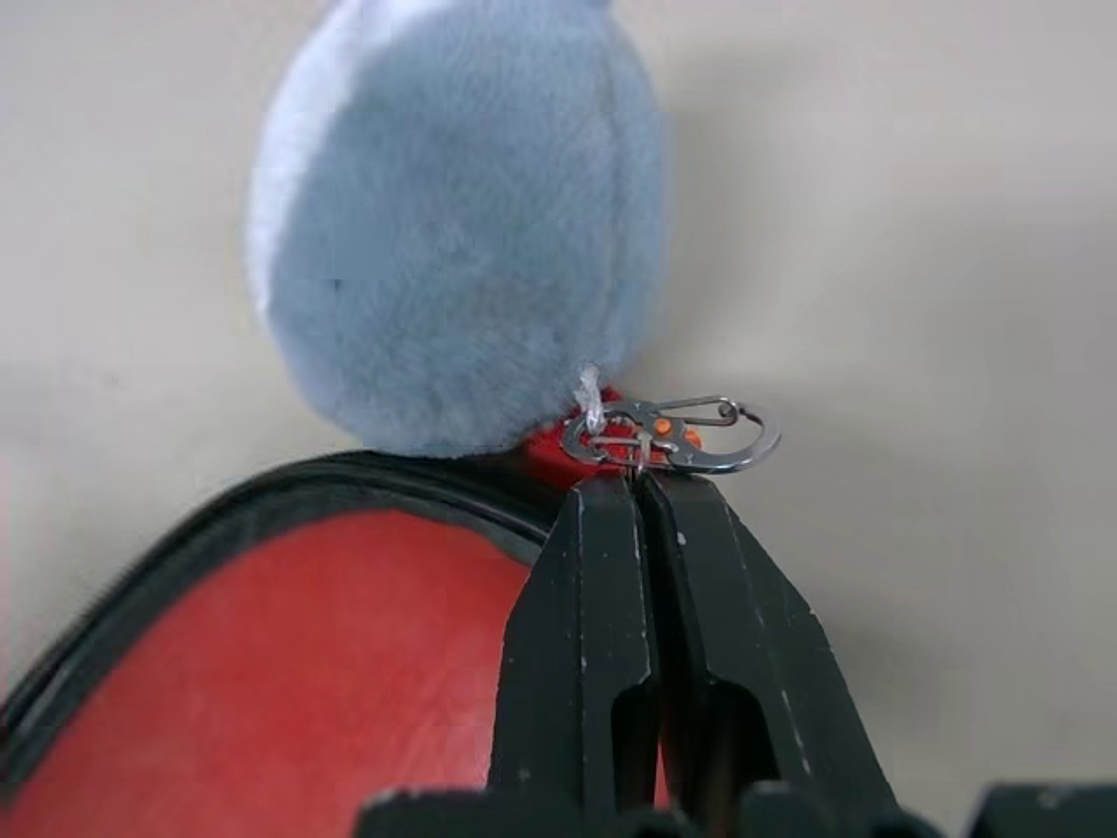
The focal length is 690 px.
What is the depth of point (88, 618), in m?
0.144
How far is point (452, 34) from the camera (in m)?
0.088
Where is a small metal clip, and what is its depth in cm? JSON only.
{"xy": [657, 432], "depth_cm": 9.5}
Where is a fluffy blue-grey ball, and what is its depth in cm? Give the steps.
Location: (456, 213)
Opposite edges: (248, 228), (660, 228)
Size in pixels = 660 - 248 = 412 px
Real size ≈ 6.0 cm
Depth = focal length * real size / size in pixels = 690 * 6.0 / 412 = 10.0 cm
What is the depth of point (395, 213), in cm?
9.4
